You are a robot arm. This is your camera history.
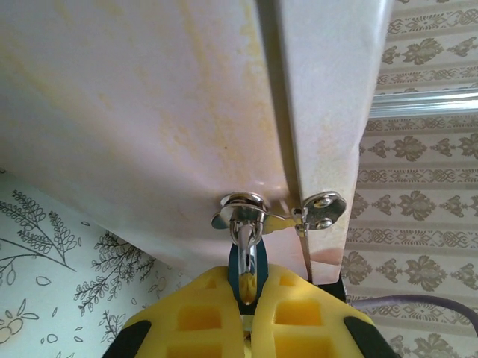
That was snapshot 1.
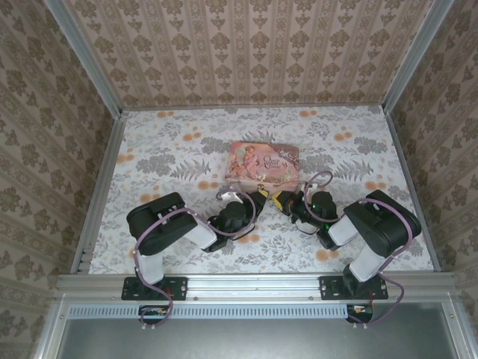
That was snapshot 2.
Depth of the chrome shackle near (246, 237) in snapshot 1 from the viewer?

82 mm

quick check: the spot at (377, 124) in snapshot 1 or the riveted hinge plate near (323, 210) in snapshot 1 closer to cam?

The riveted hinge plate near (323, 210) in snapshot 1

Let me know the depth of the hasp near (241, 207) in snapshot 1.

85 mm

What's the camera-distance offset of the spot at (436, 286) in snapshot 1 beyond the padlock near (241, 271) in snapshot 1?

480 mm

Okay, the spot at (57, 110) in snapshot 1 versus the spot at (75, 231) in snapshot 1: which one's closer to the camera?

The spot at (57, 110) in snapshot 1

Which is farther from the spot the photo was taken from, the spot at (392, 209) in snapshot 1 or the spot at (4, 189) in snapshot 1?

The spot at (392, 209) in snapshot 1

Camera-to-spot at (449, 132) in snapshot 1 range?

671 mm

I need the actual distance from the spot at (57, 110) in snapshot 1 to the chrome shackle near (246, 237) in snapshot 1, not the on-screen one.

55 mm

